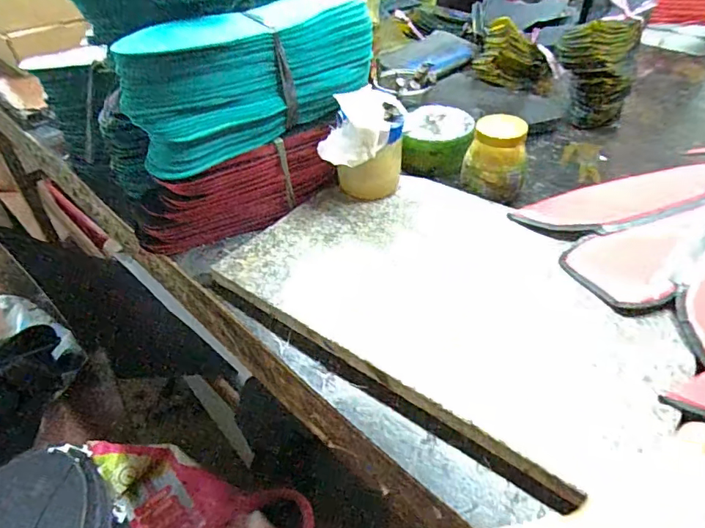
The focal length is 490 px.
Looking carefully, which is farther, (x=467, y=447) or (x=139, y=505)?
(x=139, y=505)

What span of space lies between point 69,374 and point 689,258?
759 mm

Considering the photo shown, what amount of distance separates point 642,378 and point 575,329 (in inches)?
2.43

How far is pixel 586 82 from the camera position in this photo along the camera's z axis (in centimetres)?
71.3

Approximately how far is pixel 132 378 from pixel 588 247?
0.63m

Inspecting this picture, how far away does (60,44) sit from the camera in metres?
0.92

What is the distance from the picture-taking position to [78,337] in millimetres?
700

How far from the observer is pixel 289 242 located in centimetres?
51.9

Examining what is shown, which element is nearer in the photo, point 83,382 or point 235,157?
point 235,157

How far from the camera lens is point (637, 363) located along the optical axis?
398 millimetres

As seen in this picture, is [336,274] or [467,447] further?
[336,274]

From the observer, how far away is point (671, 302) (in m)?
0.43

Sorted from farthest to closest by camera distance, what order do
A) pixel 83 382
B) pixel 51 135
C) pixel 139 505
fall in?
1. pixel 51 135
2. pixel 83 382
3. pixel 139 505

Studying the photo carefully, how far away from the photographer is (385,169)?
56.3cm

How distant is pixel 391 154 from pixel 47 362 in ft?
1.80

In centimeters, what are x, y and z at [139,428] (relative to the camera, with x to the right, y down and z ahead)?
(-29.9, 23.0, 66.1)

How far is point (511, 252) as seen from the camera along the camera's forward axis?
505 mm

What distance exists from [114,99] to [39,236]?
127.9 centimetres

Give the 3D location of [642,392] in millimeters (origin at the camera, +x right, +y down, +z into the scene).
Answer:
(218, 97, 377)

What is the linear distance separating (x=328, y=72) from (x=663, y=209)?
1.229 feet

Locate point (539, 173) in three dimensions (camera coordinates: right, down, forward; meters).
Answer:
(0.243, -0.119, 0.654)

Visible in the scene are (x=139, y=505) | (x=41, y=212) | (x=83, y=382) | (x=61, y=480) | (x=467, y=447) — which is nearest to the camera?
(x=467, y=447)

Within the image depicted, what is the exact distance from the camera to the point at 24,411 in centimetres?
60.9
